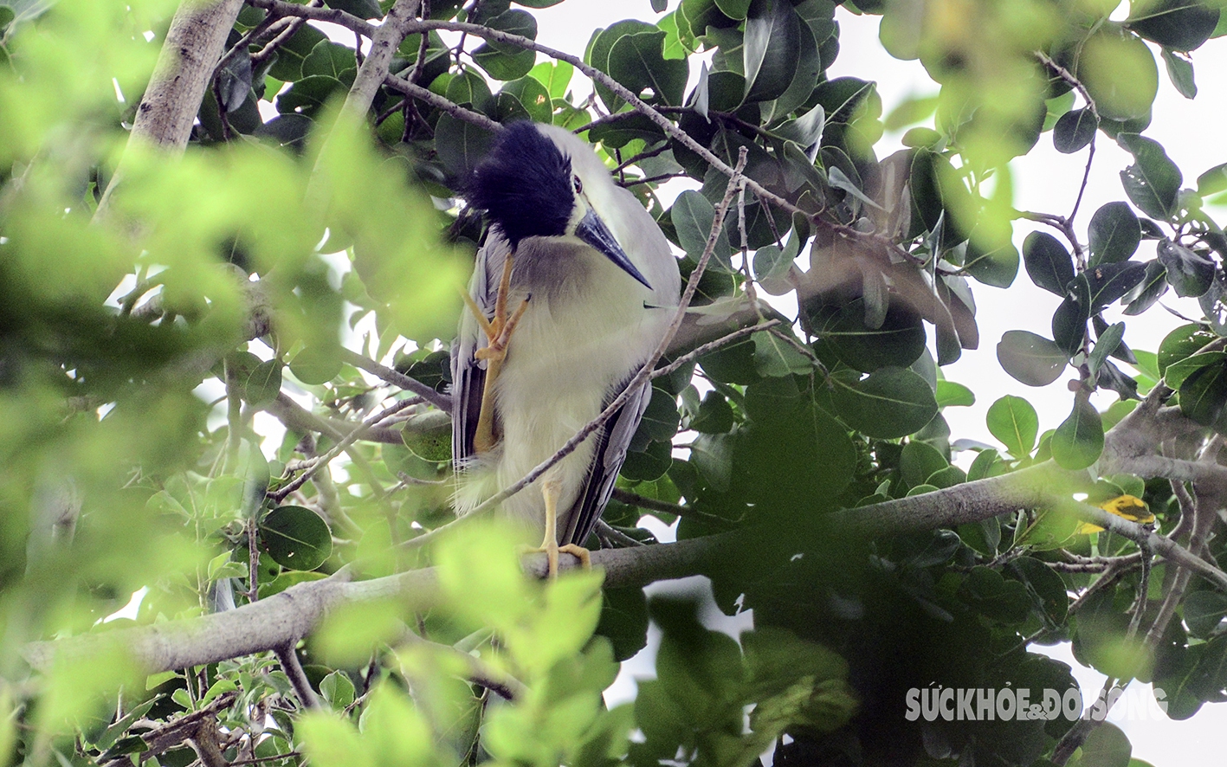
Point <983, 39> sits 21.4 in from the camera.
For point <528, 145> versus the dark green leaf at <871, 341>, closer to the camera is the dark green leaf at <871, 341>.
Point <1109, 261> is at a depth of 33.6 in.
Taking depth into account, the dark green leaf at <871, 341> and point <1109, 261> are 7.8 in apart.
From the lens, point <548, 184> is about 43.6 in away.
In the real scene, point <983, 39> and point <548, 184> are separated by 24.4 in, point to point.
